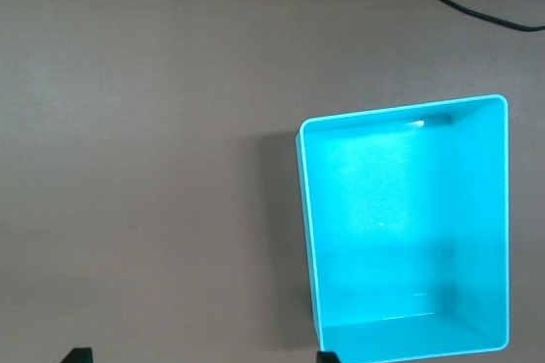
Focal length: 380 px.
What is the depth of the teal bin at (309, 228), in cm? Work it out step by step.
Actual size: about 25.5 cm
Edges: (306, 243), (509, 222)
Size in pixels = sqrt((509 - 306)^2 + (243 - 222)^2) = 204 px
Depth = focal length * actual size / size in pixels = 380 * 25.5 / 204 = 47.5 cm
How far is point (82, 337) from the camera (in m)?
0.60
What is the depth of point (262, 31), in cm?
52.0
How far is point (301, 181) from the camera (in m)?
0.53
